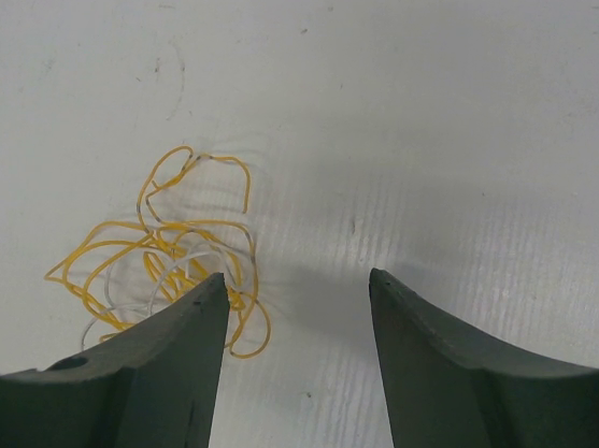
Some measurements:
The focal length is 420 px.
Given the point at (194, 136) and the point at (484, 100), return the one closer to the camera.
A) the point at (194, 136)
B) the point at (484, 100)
B
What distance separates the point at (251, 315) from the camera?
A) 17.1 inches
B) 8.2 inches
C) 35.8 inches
B
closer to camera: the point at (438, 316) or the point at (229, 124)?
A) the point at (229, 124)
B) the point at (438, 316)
B
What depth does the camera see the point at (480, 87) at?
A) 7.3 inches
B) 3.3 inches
A
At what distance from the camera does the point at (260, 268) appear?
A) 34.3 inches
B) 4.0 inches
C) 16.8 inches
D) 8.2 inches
D
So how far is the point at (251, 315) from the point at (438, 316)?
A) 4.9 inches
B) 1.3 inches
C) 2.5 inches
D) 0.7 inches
A
